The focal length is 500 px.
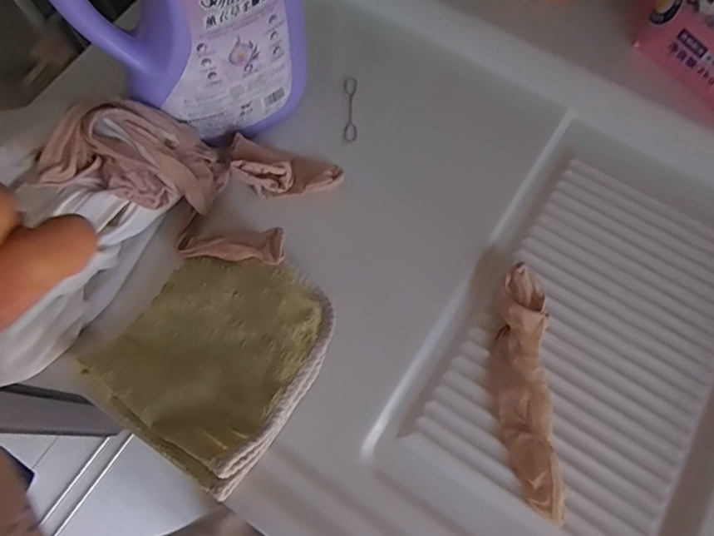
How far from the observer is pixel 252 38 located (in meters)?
0.407

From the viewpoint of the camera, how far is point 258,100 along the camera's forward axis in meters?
0.468

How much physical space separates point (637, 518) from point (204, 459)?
0.336 metres

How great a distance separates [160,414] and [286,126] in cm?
29.5

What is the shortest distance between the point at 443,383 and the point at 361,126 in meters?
0.270

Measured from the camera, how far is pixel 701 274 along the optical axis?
18.67 inches

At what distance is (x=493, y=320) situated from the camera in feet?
1.442

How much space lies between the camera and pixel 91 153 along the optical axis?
14.73 inches

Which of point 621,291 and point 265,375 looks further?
point 621,291

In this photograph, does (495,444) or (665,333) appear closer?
(495,444)

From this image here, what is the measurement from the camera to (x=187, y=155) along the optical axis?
0.459 meters

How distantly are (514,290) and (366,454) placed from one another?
0.186 metres

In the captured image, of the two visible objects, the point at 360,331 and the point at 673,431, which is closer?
the point at 673,431

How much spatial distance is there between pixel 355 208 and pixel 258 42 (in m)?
0.186

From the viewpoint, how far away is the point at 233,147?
46.0 centimetres

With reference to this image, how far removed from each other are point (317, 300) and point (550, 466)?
221 millimetres

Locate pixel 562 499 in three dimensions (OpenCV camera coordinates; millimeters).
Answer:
(156, 175, 381)

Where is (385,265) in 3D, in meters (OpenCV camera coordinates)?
(0.030, -0.003, 0.534)

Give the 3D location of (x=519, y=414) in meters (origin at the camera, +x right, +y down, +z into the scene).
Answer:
(0.130, 0.117, 0.403)

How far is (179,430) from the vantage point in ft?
1.274

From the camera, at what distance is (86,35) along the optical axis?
14.30 inches
